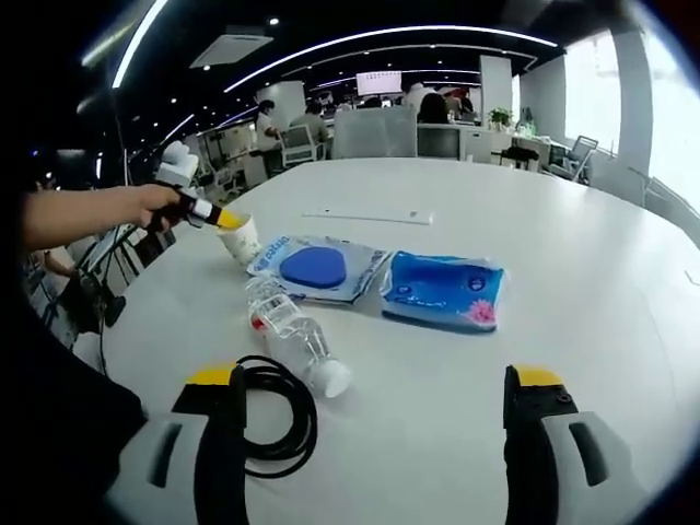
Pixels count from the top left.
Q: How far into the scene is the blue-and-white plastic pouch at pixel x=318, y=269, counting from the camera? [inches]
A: The camera is 13.1 in from the blue-and-white plastic pouch at pixel x=318, y=269.
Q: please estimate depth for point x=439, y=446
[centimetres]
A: Close to 14.8 cm.
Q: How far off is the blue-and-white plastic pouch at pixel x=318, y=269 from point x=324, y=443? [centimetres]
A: About 23.4 cm apart.
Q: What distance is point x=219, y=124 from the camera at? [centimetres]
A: 373.3 cm, roughly.
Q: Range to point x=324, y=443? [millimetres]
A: Somewhere near 161 mm.
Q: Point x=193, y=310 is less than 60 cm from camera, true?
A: yes
